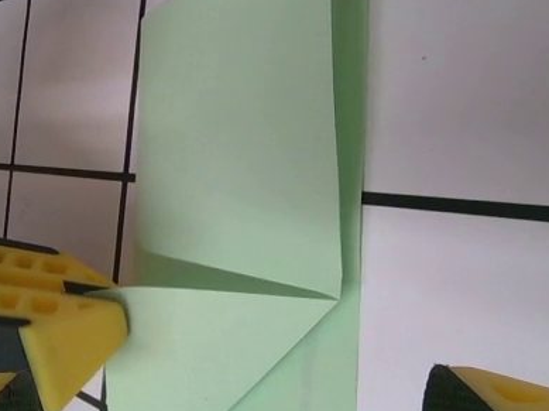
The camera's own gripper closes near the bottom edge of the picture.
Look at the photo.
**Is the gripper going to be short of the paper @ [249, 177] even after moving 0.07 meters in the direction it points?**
yes

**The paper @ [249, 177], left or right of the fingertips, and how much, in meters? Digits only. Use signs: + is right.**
+0.008

